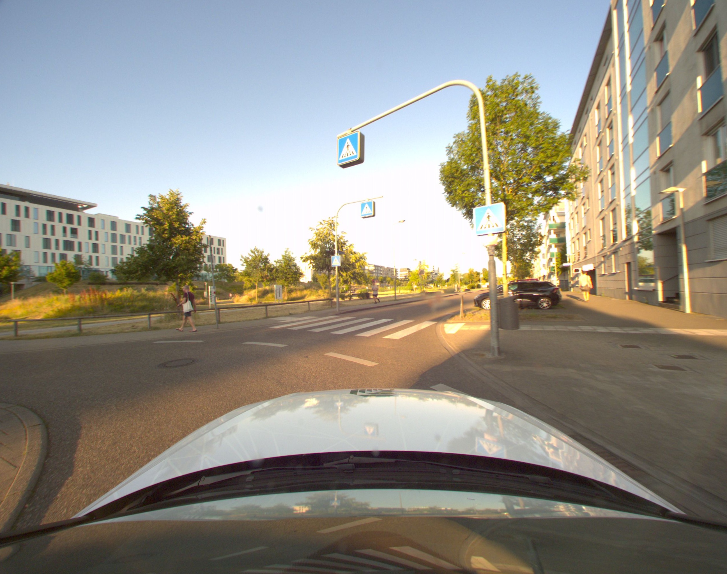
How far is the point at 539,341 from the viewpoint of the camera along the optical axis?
6616mm

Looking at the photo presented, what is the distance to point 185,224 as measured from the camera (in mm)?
14148

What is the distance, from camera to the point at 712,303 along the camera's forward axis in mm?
8876

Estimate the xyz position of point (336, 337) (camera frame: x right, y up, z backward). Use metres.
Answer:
(-0.96, -1.56, -8.24)

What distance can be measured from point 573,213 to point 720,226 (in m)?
28.1

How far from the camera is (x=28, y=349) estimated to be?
26.6 ft

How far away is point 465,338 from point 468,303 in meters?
14.2

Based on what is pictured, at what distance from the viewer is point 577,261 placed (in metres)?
31.2

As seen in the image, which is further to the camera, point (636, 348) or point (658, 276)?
point (658, 276)

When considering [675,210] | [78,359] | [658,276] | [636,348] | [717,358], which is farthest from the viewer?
[658,276]

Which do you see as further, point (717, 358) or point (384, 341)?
point (384, 341)

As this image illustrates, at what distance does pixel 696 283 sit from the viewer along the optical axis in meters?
9.65

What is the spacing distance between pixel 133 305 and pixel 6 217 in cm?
7648

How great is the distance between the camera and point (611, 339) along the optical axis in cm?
637

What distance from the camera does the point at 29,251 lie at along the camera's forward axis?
6437 cm

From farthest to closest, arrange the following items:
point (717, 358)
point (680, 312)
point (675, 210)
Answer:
point (675, 210)
point (680, 312)
point (717, 358)

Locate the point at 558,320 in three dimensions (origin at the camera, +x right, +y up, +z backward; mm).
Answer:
(6529, -1206, -9356)

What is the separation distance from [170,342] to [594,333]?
1190cm

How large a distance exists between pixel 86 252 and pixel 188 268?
90341 millimetres

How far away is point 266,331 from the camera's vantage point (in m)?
9.55

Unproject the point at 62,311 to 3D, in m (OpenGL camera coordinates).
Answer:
(-20.98, -1.78, -18.62)

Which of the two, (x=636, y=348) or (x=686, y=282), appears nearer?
(x=636, y=348)

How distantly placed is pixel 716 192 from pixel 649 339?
643 centimetres
